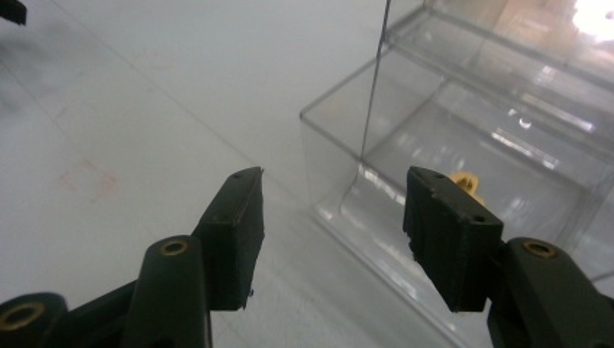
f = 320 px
Work out how far the point at <481, 326> is from the camera's viewpoint.
A) 19 cm
B) 9 cm
A)
Camera-to-point at <300, 316> range?
A) 4 cm
B) 20 cm
C) 2 cm
D) 9 cm
B)
what is distance of the point at <403, 305> to the camera
A) 20 cm
B) 42 cm
C) 89 cm
A)
Give the depth of the point at <191, 148> relative to the camera.
A) 60 cm
B) 27 cm
B)
In the actual world, the point at <300, 316> is how far from the point at <191, 148>?
A) 35 cm
B) 16 cm
C) 73 cm
B)
At what distance from the camera does the point at <312, 63> appear?
A) 33 cm
B) 18 cm
A)
Camera distance of the point at <336, 311>?
A) 20 cm
B) 59 cm
C) 34 cm
D) 12 cm
A)
What is the depth value of the point at <68, 155>?
A) 14 cm
B) 27 cm
B)
